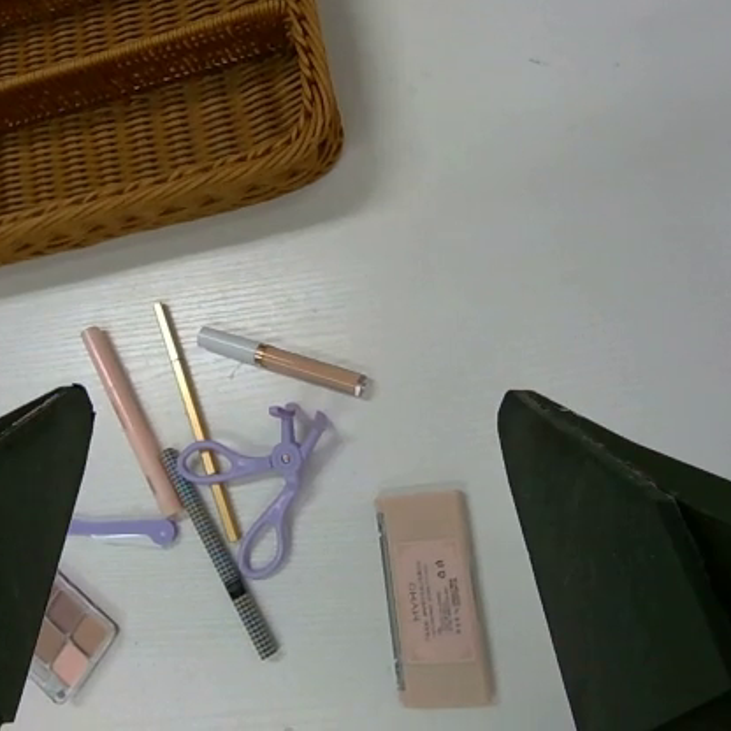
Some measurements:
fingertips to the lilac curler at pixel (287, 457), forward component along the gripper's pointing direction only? 10.8 centimetres.
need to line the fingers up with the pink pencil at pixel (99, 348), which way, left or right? Left.
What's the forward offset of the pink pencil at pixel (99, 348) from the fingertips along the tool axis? 18.4 centimetres.
